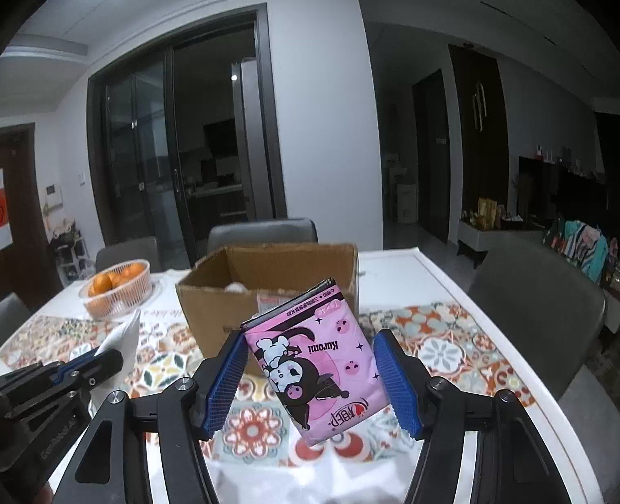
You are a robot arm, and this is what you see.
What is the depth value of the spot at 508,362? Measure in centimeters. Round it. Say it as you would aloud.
Twenty-seven centimetres.
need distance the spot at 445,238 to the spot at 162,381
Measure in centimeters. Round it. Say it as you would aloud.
Three hundred eight centimetres.
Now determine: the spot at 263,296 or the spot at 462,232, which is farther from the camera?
The spot at 462,232.
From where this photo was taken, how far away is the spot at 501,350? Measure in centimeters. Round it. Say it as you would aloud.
Thirty centimetres.
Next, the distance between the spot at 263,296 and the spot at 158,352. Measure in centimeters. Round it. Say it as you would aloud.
Thirty centimetres.
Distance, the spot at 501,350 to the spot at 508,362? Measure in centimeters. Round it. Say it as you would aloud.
Three centimetres.
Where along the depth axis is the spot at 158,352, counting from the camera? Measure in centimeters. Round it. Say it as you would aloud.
Thirty-eight centimetres.
